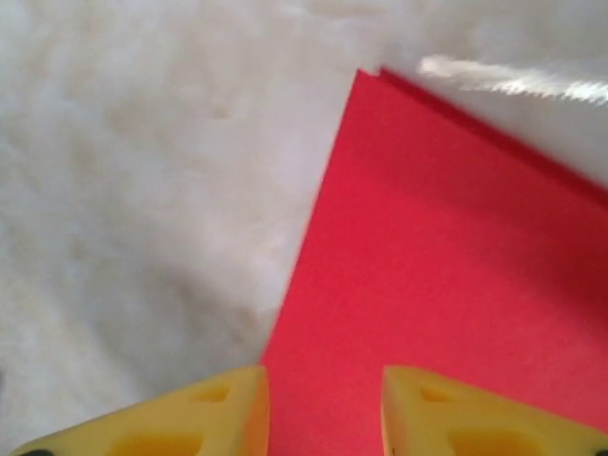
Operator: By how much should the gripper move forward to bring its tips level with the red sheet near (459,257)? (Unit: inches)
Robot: Still 1.5 in.
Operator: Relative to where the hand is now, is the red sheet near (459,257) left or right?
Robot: Right!
